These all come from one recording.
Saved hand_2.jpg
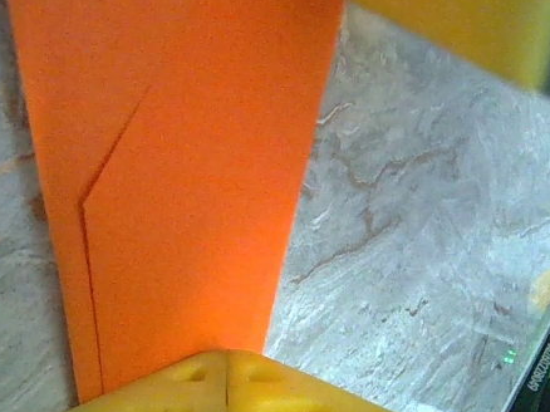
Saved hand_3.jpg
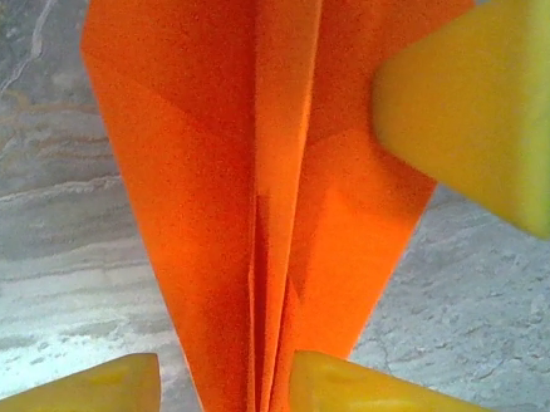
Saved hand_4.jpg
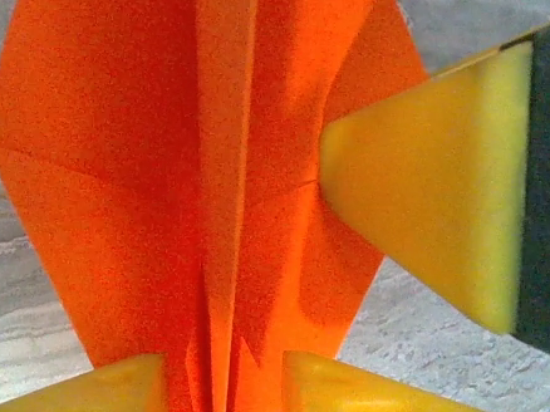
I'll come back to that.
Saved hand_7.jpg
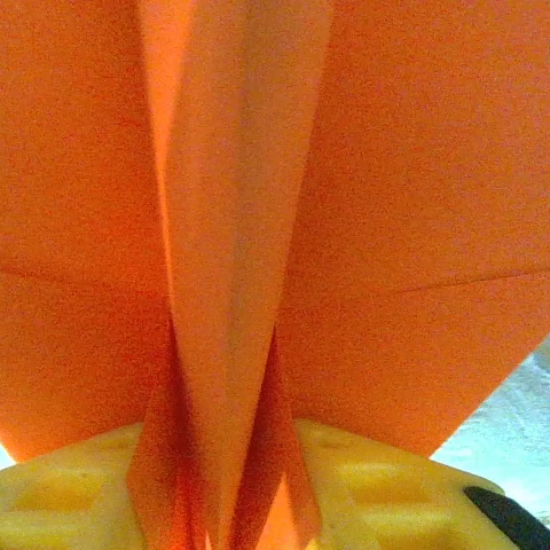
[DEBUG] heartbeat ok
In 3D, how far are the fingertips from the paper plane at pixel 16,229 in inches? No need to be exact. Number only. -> 2
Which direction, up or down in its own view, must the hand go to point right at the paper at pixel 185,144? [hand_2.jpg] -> up
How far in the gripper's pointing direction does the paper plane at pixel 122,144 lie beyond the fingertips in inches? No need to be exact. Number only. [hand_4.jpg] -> 1
